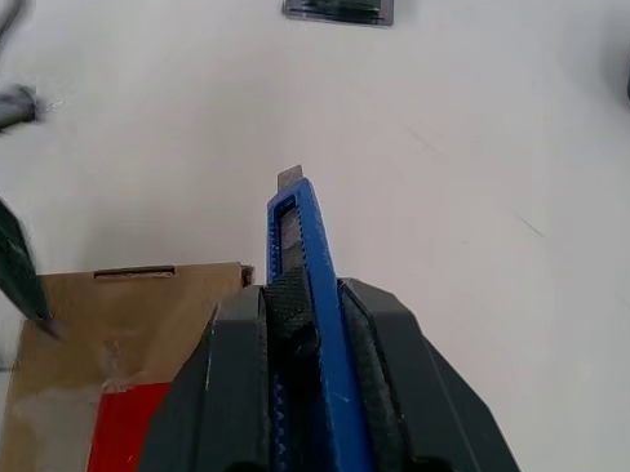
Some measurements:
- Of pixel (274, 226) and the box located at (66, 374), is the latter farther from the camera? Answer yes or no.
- Yes
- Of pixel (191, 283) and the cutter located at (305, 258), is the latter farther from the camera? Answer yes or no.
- No
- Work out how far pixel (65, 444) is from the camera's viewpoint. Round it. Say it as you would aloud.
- Seventeen centimetres
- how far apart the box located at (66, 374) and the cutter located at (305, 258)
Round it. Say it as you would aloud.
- Thirteen centimetres
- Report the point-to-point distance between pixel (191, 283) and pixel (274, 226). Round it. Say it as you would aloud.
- Ten centimetres
